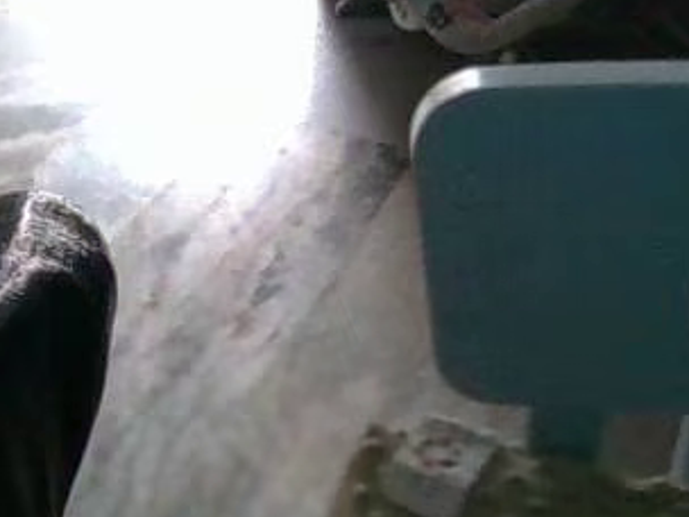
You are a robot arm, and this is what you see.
Q: I want to know how far the point at <345, 196> is from the camera. Report lengths in cm.
A: 127.2 centimetres
Q: For this photo, is the point at <622, 255> or the point at <286, 434> closer to the camera?
A: the point at <622, 255>
Q: Determine whether the point at <159, 502> or the point at <225, 280> is closer to the camera.
A: the point at <159, 502>
Q: The point at <481, 1> — depth? Report lengths in cm.
A: 131.0 centimetres
Q: Checking: how far is the point at <223, 359> from the point at <622, 255>? Report lengths in cm.
A: 71.2 centimetres
Q: Tell me the distance from the viewpoint to the point at <223, 359>. Report lengths in cm.
A: 108.8 centimetres
